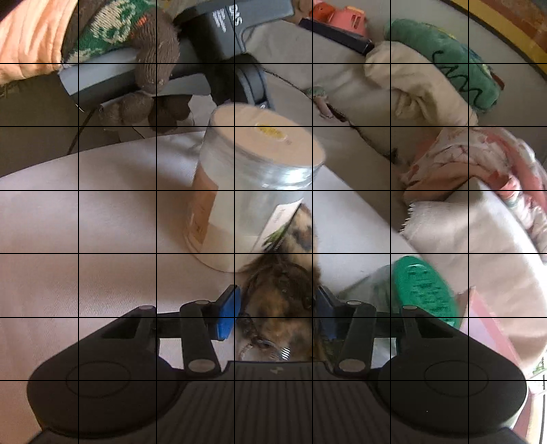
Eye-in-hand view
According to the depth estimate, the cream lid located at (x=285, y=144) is 5.5 in from the camera.
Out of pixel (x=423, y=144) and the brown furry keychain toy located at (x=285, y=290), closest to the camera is the brown furry keychain toy located at (x=285, y=290).
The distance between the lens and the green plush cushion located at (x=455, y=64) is 21.3 in.
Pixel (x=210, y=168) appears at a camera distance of 5.4 in.
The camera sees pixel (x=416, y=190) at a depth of 21.2 in.
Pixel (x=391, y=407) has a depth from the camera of 1.6 in.
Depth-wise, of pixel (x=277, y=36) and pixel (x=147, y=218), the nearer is pixel (x=147, y=218).
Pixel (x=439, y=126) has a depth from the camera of 25.2 in.
